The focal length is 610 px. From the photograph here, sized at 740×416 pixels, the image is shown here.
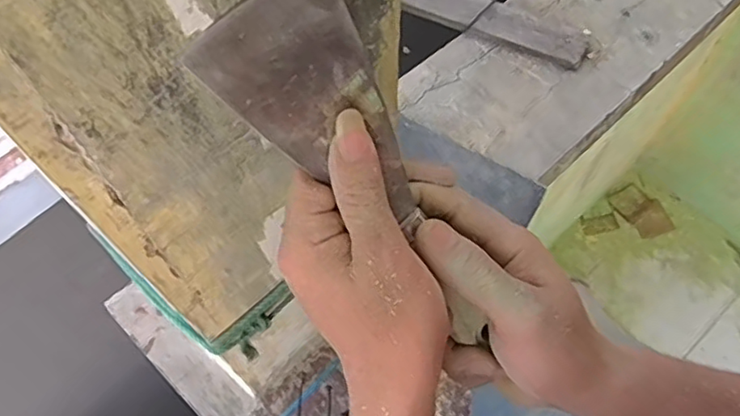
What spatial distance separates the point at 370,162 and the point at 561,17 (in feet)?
2.16

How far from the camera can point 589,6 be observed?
82.8 cm

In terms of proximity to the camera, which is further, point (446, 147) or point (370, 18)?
point (446, 147)

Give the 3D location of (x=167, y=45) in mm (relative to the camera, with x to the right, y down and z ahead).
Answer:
(-75, -60, 226)

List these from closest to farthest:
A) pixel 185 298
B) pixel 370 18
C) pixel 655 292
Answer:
pixel 370 18 → pixel 185 298 → pixel 655 292

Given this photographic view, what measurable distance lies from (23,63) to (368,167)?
12.8 cm

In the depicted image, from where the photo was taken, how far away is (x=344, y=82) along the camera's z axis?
0.845ft

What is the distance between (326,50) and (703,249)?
1.70 m

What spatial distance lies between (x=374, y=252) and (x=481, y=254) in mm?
56

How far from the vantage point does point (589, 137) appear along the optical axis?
29.80 inches

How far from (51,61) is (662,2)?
86.1 centimetres

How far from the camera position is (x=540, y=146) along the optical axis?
28.73 inches

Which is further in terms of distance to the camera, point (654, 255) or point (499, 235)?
point (654, 255)

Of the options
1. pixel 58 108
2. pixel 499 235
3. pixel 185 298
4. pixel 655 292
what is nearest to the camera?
pixel 58 108

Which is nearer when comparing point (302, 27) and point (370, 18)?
point (302, 27)

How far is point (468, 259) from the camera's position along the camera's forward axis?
0.26 m

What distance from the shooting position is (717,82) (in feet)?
4.41

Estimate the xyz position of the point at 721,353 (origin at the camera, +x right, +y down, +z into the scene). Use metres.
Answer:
(0.930, 0.383, 1.591)

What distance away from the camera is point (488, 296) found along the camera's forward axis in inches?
10.25

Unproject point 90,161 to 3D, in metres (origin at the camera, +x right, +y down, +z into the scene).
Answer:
(-0.107, -0.018, 0.235)

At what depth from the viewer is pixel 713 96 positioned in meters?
1.38

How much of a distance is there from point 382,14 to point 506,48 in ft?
1.69

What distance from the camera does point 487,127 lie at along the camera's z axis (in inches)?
29.10
